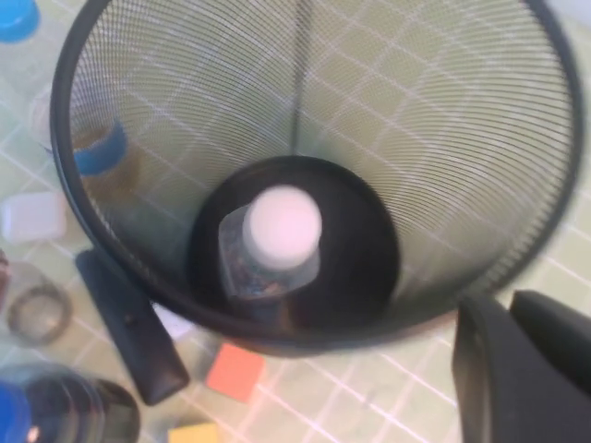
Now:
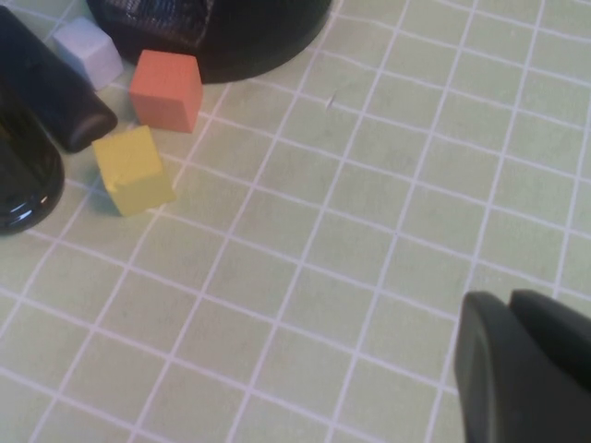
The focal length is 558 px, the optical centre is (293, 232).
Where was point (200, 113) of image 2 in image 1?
[258, 386]
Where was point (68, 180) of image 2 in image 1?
[143, 431]
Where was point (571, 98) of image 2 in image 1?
hidden
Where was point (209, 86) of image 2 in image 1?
[270, 358]
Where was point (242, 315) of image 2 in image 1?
out of view
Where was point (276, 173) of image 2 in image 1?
out of view
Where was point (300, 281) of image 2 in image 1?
out of view
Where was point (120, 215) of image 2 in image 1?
out of view
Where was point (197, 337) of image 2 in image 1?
out of view
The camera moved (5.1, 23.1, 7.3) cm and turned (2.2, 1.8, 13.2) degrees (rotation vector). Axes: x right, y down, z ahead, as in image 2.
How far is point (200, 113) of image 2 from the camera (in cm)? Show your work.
Match in image 1: (258, 386)
Lens distortion: small
With the camera's turn undone = (258, 386) rotated by (-2.2, -1.8, -13.2) degrees = (279, 415)
Parallax in y = 415 − 113 = 302 px
Pixels from centre = 415 − 232 = 183 px
Depth = (focal length × move down − pixels from centre × move ahead) / parallax = (558 × 23.1 − 183 × 7.3) / 302 = (12889.8 − 1335.9) / 302 = 11553.9 / 302 = 38.3 cm
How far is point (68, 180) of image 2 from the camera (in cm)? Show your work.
Match in image 1: (143, 431)
Lens distortion: small
With the camera's turn undone = (143, 431) rotated by (-2.2, -1.8, -13.2) degrees = (175, 489)
Parallax in y = 489 − 180 = 309 px
Pixels from centre = 489 − 232 = 257 px
Depth = (focal length × move down − pixels from centre × move ahead) / parallax = (558 × 23.1 − 257 × 7.3) / 309 = (12889.8 − 1876.1) / 309 = 11013.7 / 309 = 35.6 cm
